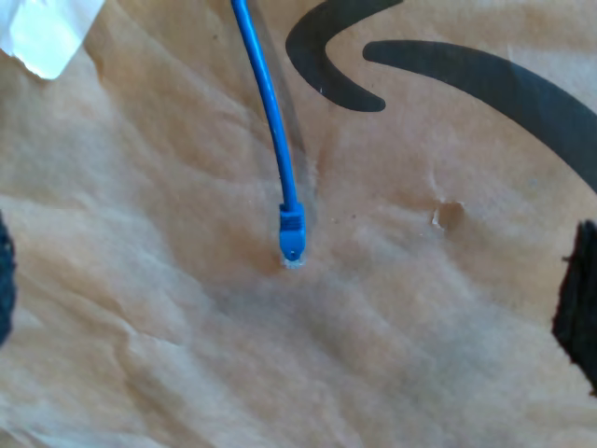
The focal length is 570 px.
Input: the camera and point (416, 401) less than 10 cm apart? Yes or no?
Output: no
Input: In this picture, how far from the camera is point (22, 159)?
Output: about 27.0 cm
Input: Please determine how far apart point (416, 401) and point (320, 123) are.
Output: about 16.1 cm
